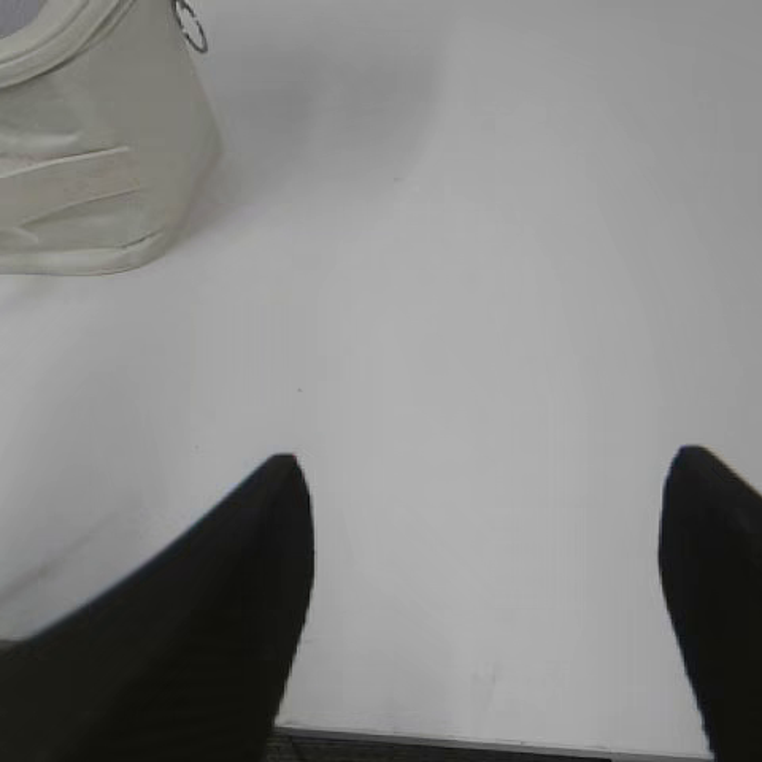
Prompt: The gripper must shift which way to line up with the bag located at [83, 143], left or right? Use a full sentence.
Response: Relative to the end effector, the bag located at [83, 143] falls on the left.

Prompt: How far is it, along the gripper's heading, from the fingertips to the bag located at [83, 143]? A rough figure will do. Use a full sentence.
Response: For the fingertips to be even with the bag located at [83, 143], the arm must advance 27 centimeters.

